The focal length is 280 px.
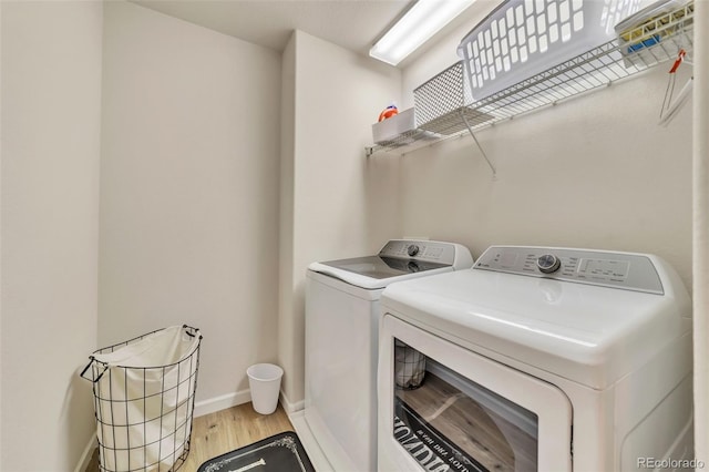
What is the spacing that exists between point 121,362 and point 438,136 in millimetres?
2100

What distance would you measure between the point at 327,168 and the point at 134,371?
148 centimetres

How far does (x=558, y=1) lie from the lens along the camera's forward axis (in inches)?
38.4

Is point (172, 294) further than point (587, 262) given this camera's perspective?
Yes

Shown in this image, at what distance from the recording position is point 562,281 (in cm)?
100

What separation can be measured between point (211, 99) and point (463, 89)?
1.54 meters

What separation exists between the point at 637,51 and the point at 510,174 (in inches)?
24.9

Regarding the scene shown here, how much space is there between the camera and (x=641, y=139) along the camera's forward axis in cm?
102

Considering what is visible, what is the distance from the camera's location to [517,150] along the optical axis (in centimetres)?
140

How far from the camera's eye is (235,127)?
73.4 inches

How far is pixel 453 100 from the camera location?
4.58ft

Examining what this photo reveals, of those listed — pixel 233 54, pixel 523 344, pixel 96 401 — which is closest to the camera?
pixel 523 344

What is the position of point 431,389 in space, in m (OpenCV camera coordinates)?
(0.25, 0.51, 0.91)

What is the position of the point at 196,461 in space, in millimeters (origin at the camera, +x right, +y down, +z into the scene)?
(-809, 1155, 1412)

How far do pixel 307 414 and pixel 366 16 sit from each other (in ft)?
7.97

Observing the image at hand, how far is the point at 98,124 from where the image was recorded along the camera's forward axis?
147 cm

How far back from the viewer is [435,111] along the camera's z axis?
1.51 metres

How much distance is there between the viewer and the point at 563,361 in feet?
1.71

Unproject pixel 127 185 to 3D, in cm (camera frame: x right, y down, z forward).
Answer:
(-130, -29, 158)

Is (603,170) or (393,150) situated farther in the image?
(393,150)

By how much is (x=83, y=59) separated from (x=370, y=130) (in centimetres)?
159

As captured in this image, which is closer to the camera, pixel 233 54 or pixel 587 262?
pixel 587 262

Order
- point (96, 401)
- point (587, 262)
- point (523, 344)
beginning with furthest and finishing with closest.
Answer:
point (96, 401) → point (587, 262) → point (523, 344)
